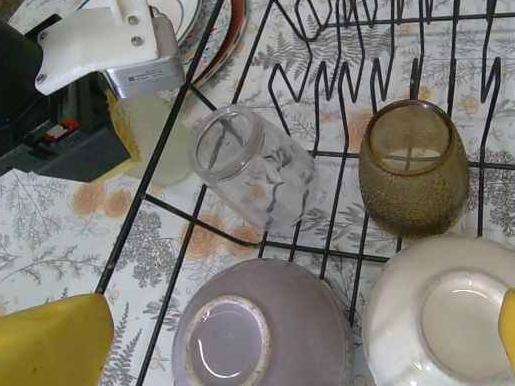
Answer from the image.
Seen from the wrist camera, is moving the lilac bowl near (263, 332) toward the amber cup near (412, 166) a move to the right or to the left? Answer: Right.
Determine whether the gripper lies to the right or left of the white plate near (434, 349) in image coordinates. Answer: Left.
